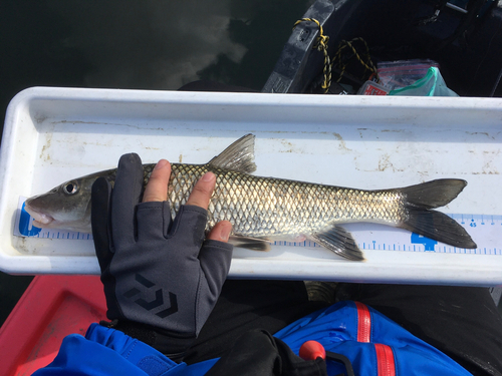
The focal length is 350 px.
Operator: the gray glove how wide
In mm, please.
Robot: 123 millimetres
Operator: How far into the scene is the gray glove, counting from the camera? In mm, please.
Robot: 324 millimetres
